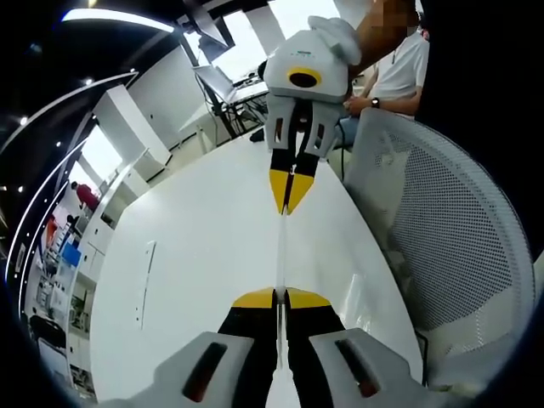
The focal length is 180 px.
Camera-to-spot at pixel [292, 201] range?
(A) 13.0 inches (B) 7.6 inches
(B)

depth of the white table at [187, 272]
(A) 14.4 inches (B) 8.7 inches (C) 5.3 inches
(A)

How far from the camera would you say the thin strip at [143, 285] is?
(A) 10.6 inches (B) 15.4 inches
(B)

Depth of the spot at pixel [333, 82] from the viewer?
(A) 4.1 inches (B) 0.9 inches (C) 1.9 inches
(A)

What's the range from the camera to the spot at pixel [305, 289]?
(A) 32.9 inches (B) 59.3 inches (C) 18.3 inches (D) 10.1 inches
(D)

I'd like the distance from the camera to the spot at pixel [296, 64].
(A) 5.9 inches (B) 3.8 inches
(B)

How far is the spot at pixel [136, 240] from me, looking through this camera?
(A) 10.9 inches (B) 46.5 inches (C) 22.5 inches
(C)

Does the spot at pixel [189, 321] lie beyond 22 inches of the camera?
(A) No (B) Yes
(A)

